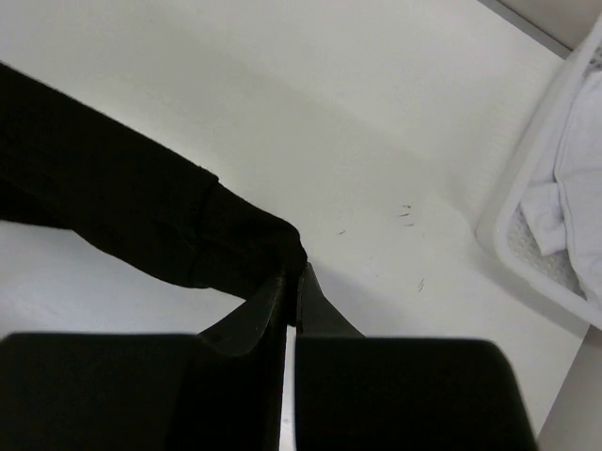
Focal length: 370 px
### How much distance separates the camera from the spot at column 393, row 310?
About 44.8cm.

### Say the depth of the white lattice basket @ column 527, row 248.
About 46.7cm.

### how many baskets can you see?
just one

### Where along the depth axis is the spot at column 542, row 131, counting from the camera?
About 37.8cm.

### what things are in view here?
a piece of black fabric, a white basket with white cloth in it, a pale tabletop and the dark gripper.

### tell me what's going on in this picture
a dark gripper is at the end of a piece of black fabric lying on a pale surface, with a white basket of white cloth off to the right.

